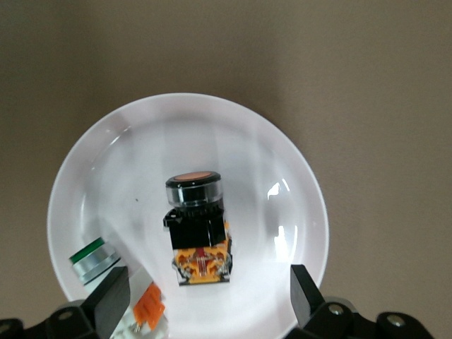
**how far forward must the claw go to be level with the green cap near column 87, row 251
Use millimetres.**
9 mm

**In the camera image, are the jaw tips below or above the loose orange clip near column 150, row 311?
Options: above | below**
above

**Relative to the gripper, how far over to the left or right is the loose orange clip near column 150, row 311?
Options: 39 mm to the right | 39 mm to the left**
39 mm to the left

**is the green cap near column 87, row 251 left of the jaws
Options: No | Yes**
Yes

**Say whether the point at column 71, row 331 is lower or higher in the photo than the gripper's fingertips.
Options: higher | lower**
lower

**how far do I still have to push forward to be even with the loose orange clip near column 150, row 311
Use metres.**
0.009 m

